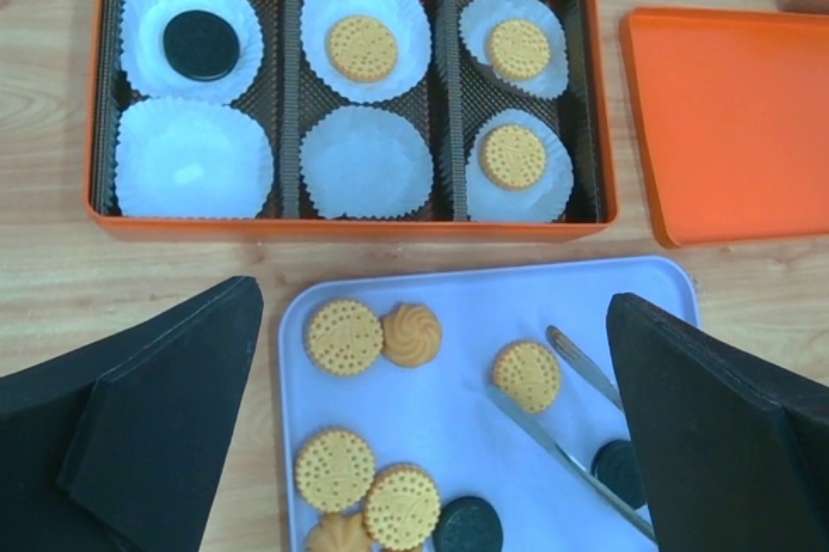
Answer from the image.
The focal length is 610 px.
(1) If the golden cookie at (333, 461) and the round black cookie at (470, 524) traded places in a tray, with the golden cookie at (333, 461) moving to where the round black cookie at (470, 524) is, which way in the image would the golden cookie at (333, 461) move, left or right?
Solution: Right.
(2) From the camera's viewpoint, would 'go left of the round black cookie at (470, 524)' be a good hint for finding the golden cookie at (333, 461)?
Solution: Yes.
